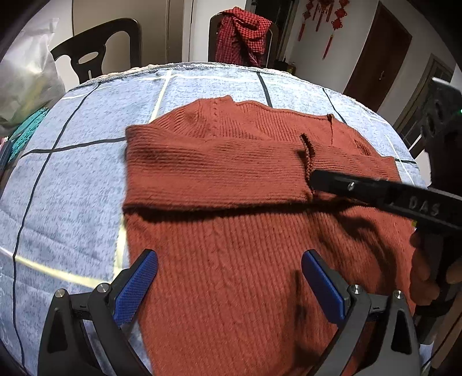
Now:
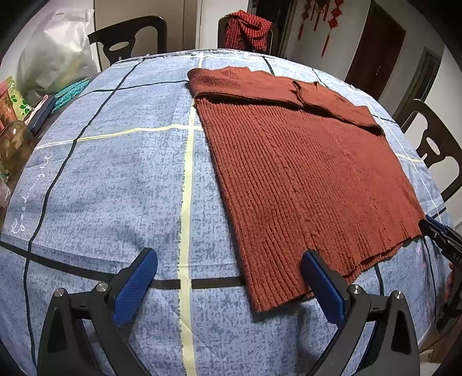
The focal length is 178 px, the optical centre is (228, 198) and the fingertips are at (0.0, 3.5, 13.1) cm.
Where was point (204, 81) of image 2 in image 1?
[142, 158]
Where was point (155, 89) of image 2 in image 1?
[87, 161]
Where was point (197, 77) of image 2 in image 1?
[134, 148]
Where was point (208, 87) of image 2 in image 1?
[146, 177]
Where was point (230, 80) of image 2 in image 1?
[187, 151]
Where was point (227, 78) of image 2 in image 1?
[184, 144]
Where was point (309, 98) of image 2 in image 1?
[324, 166]
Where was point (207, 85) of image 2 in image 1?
[146, 171]
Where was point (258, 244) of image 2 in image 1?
out of view
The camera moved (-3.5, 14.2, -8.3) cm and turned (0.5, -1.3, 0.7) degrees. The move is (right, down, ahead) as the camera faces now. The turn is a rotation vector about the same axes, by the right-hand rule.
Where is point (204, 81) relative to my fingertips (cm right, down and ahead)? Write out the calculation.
Match in image 1: (142, 158)
Lens distortion: too large to triangulate
Depth ~ 22.5 cm
Right of the camera ~ -3.6 cm
Down from the camera ~ -17.7 cm
From the fingertips = (right, down, depth) - fingertips = (-3.6, -17.7, 22.5) - (0.0, 3.5, 13.1) = (-3.6, -21.2, 9.4) cm
Would the fingertips close on that exact spot? no
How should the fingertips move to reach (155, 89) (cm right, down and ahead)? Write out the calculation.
Match in image 1: (87, 161)
Lens distortion: too large to triangulate
Depth ~ 23.6 cm
Right of the camera ~ -12.0 cm
Down from the camera ~ -17.9 cm
From the fingertips = (right, down, depth) - fingertips = (-12.0, -17.9, 23.6) - (0.0, 3.5, 13.1) = (-12.0, -21.4, 10.5) cm
Would the fingertips close on that exact spot? no
